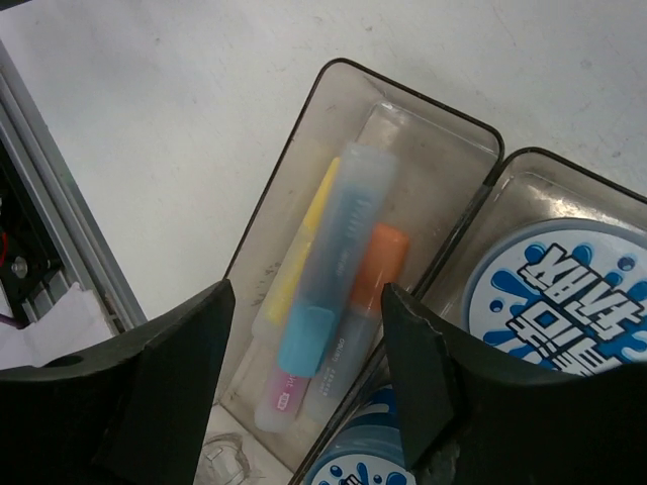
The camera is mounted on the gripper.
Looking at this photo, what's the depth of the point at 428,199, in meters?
0.200m, roughly.

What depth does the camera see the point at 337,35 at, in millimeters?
It's roughly 214mm from the lens.

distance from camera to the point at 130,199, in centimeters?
Maybe 29.5cm.

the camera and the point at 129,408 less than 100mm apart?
Yes

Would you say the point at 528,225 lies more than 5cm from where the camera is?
Yes

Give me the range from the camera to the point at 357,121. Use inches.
8.4in, roughly.

